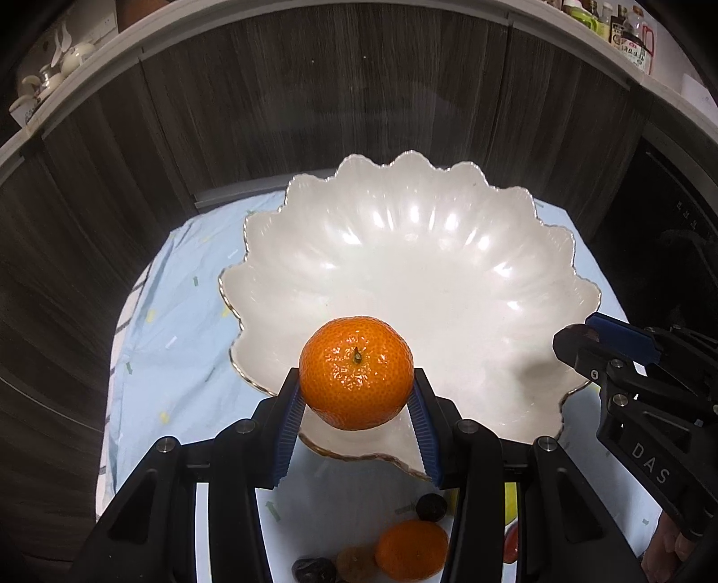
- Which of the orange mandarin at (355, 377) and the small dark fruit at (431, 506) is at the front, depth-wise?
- the orange mandarin
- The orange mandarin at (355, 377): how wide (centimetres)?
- 4.3cm
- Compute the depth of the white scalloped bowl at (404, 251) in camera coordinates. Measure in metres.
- 0.265m
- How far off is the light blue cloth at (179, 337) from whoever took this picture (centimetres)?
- 21.8cm
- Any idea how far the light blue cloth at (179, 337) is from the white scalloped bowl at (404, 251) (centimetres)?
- 23.2cm
